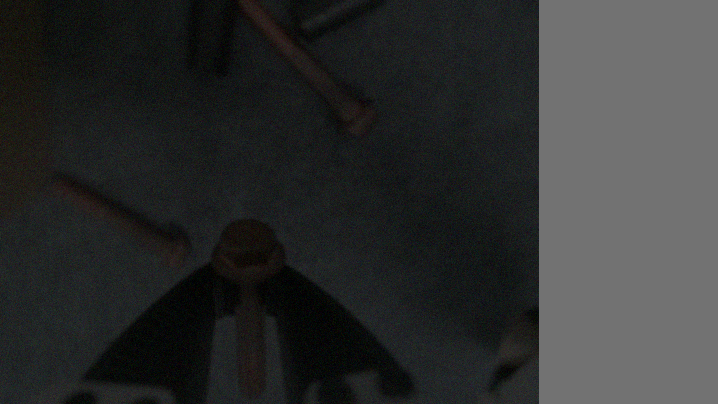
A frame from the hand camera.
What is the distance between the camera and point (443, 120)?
Maybe 18.1 cm.
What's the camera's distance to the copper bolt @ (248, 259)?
It's about 10.7 cm away.
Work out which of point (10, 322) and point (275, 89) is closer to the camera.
The closer one is point (275, 89).
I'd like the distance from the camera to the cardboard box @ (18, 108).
That's 15.7 cm.
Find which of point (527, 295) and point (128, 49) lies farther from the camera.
Point (527, 295), it's more distant.
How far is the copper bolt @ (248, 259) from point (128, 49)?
Just about 12.0 cm.
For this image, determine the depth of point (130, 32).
Around 16.8 cm.
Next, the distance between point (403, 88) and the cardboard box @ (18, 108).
~16.5 cm
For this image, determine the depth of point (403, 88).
Looks like 17.5 cm.
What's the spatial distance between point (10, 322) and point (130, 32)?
That's roughly 18.7 cm.
